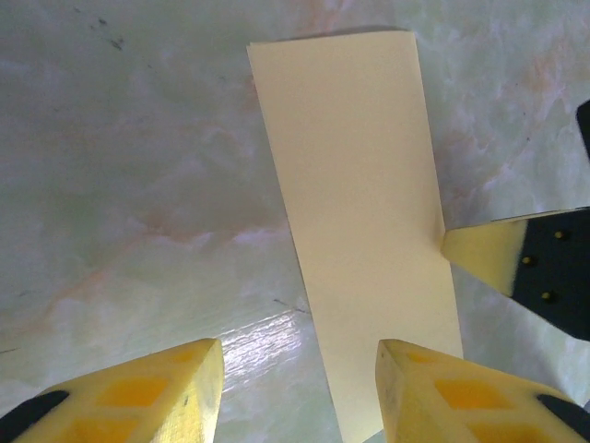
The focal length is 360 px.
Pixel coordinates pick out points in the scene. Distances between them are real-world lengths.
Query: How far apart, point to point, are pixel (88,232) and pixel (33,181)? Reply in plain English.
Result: Between pixel (88,232) and pixel (33,181), the distance is 0.021 meters.
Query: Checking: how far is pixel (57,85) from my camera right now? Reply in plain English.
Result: Pixel (57,85) has a depth from the camera of 0.110 meters.
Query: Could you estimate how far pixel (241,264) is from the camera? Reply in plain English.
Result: The camera's distance to pixel (241,264) comes out to 0.146 meters.
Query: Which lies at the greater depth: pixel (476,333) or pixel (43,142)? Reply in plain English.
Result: Comparing pixel (43,142) and pixel (476,333), the more distant object is pixel (476,333).
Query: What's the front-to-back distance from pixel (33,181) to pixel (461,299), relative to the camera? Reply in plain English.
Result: Relative to pixel (33,181), pixel (461,299) is further back by 0.123 meters.
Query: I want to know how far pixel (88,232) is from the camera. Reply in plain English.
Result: The distance between the lens and pixel (88,232) is 0.116 meters.
